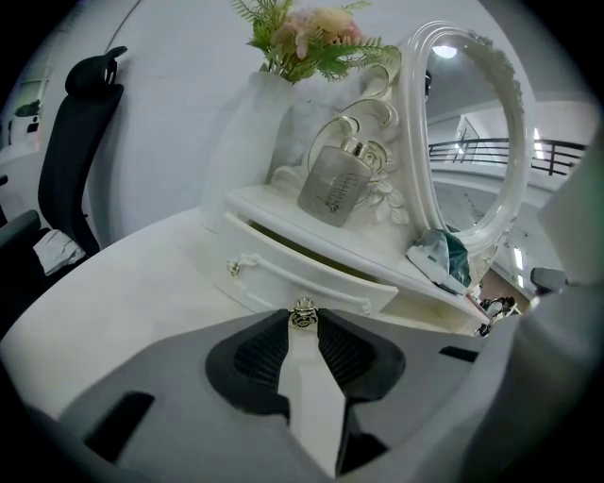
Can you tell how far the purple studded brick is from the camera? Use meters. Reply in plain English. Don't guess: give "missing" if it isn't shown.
missing
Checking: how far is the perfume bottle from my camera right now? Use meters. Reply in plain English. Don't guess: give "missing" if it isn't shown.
Somewhere near 0.138 m.
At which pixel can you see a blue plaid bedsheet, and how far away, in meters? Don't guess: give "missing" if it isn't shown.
missing
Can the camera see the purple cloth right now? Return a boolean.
false
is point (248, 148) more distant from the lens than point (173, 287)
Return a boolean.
true
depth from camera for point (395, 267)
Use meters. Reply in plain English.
0.136 m.
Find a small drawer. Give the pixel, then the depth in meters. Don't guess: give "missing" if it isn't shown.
(311, 282), 0.109 m
